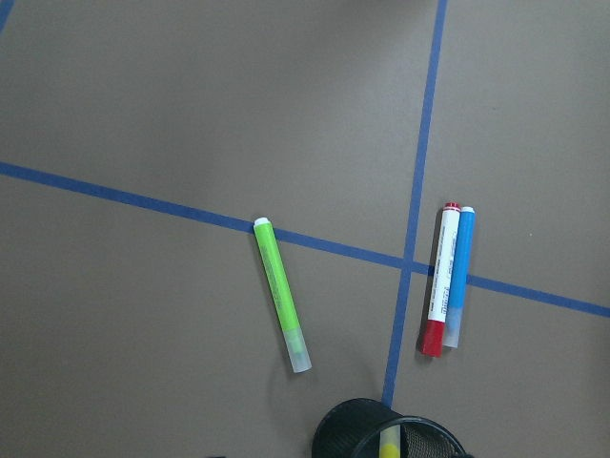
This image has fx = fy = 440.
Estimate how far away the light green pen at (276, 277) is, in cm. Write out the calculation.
Real size: about 13.2 cm
Endpoints: (259, 217), (303, 370)
Size in the image = sqrt((303 - 259)^2 + (370 - 217)^2) = 159 px
Distance = focal length * real size / size in the image = 440 * 13.2 / 159 = 36.5 cm
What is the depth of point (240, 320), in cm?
37.4
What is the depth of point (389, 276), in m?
0.408
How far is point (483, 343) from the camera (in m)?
0.413
